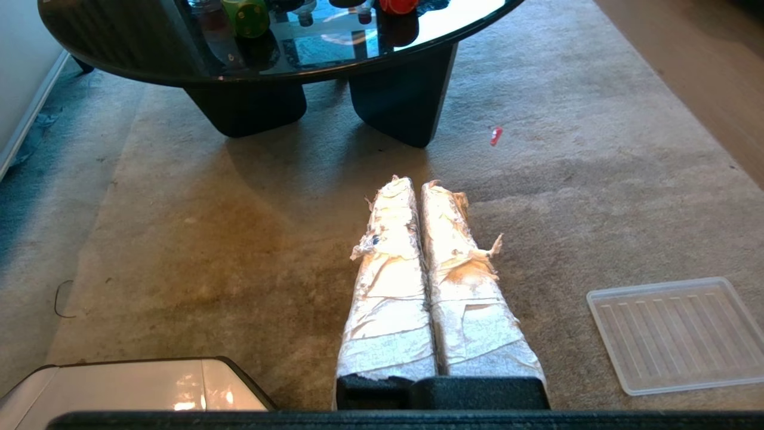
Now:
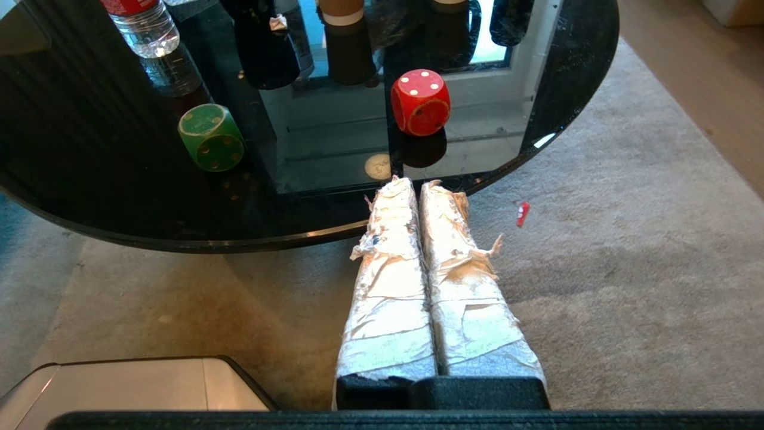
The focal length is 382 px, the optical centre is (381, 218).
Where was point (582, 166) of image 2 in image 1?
[549, 99]
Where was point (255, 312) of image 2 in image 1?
[267, 212]
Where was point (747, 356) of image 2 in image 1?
[675, 234]
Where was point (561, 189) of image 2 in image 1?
[530, 116]
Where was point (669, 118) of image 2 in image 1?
[627, 61]
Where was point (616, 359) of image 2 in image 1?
[569, 239]
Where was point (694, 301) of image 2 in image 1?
[637, 197]
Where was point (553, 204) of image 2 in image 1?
[522, 128]
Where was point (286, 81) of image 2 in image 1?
out of view
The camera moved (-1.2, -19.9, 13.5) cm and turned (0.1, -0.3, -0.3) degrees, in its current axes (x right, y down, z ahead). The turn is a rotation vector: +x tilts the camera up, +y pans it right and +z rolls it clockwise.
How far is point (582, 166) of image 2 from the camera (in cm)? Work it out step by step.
Same point in image 1: (549, 99)
Lens distortion: small
With the camera's turn undone = (549, 99) rotated by (-0.1, 0.3, 0.3) degrees = (552, 100)
Shift in y = 100 - 166 = -66 px
Pixels from centre = 100 - 218 = -118 px
Depth = (focal length * move down - pixels from centre * move ahead) / shift = (382 * (-19.9) - (-118) * 13.5) / (-66) = (-7601.8 - (-1593)) / (-66) = -6008.8 / (-66) = 91.0 cm
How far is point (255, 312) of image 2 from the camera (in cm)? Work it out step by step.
Same point in image 1: (267, 212)
Lens distortion: small
With the camera's turn undone = (267, 212) rotated by (-0.1, 0.3, 0.3) degrees = (269, 212)
Shift in y = 212 - 312 = -100 px
Pixels from centre = 212 - 218 = -6 px
Depth = (focal length * move down - pixels from centre * move ahead) / shift = (382 * (-19.9) - (-6) * 13.5) / (-100) = (-7601.8 - (-81)) / (-100) = -7520.8 / (-100) = 75.2 cm
